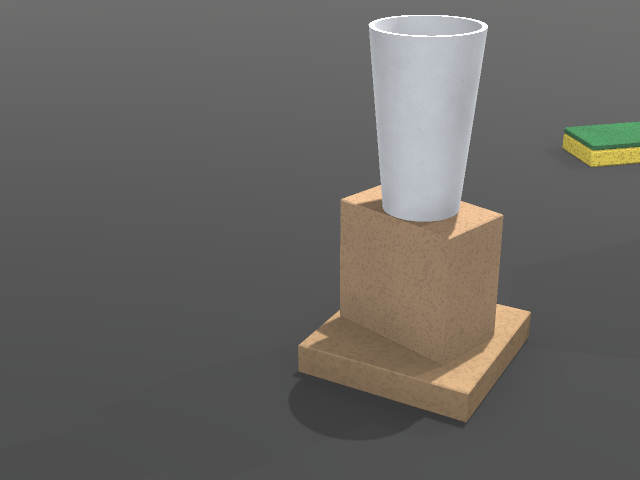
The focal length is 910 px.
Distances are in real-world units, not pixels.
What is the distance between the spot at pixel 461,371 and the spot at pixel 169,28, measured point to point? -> Approx. 124.6 centimetres.
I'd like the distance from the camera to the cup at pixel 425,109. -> Approx. 50.0 centimetres.
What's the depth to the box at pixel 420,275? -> Approx. 53.6 centimetres.
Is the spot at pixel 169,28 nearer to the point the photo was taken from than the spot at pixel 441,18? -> No.
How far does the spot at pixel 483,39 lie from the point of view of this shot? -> Approx. 49.9 centimetres.
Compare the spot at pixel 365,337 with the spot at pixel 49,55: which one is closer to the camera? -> The spot at pixel 365,337.
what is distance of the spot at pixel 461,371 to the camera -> Approx. 53.9 centimetres.
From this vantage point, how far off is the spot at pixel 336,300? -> Approx. 66.7 centimetres.
